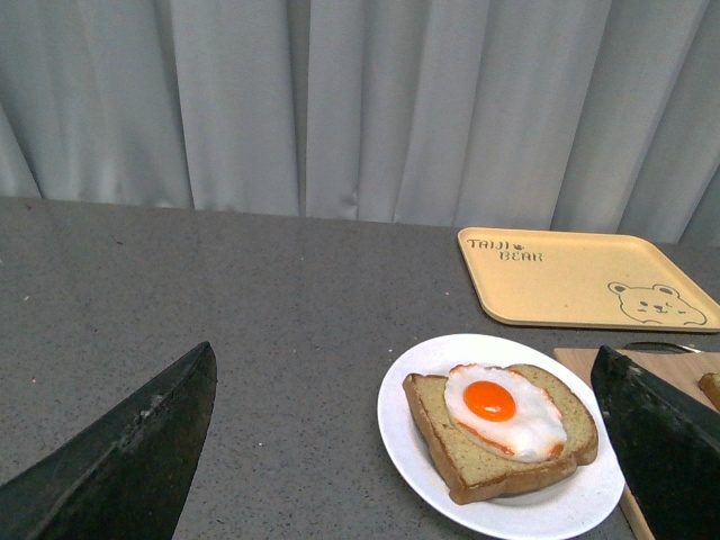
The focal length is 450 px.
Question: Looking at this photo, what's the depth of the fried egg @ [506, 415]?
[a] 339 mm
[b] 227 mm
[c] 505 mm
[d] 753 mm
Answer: [a]

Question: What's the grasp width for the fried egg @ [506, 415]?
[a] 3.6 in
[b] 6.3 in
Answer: [a]

